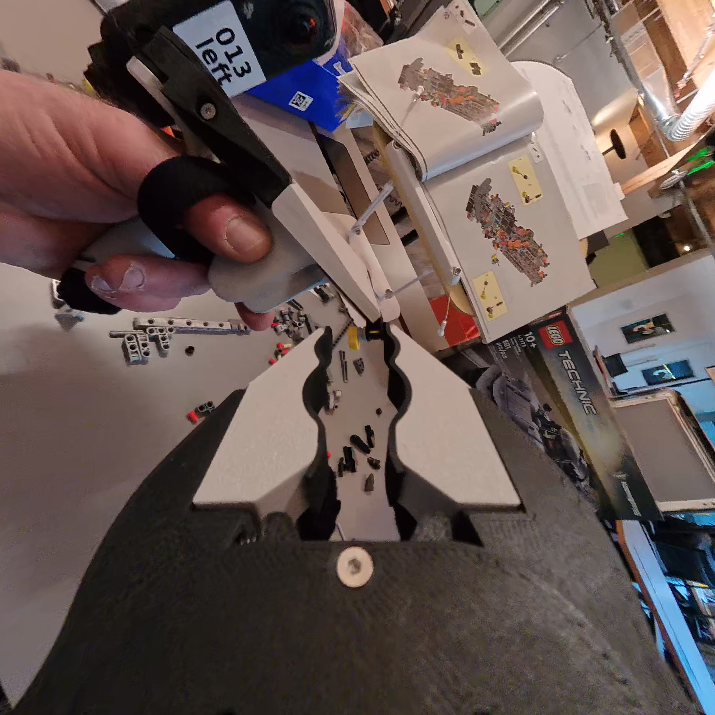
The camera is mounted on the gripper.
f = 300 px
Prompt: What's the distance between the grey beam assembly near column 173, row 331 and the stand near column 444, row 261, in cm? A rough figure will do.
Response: About 34 centimeters.

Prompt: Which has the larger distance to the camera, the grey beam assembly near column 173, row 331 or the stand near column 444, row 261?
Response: The stand.

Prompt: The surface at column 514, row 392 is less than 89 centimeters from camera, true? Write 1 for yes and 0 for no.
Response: 1

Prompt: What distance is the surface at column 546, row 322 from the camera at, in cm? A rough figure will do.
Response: Around 51 centimeters.

